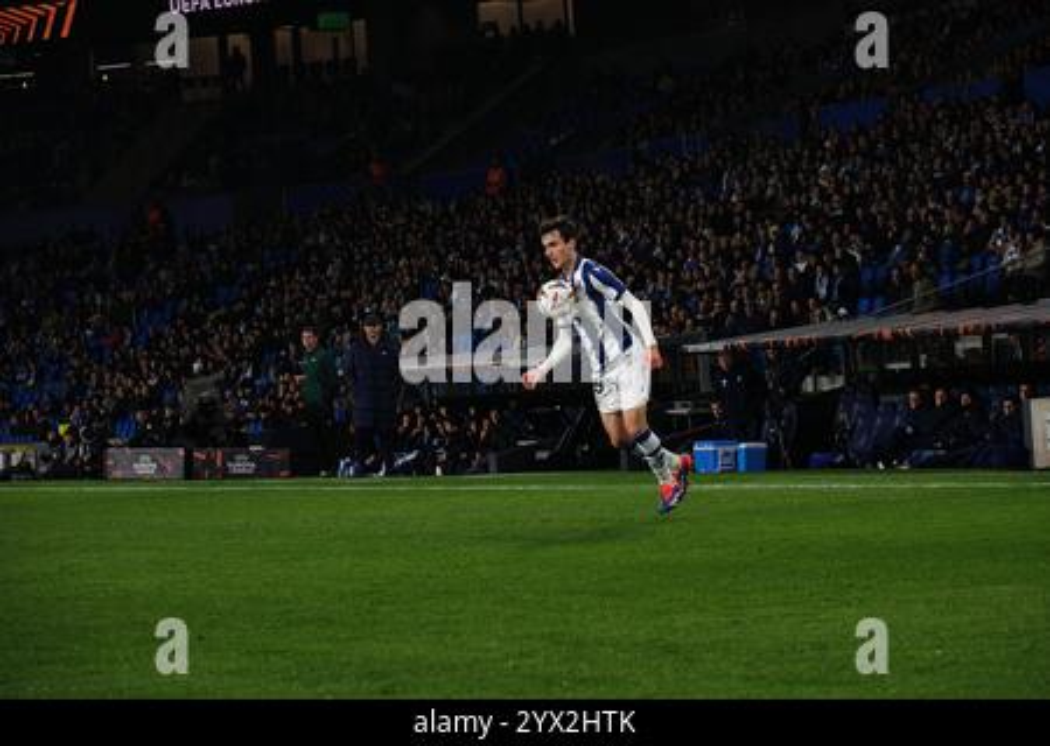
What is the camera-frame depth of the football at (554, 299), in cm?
1631.2
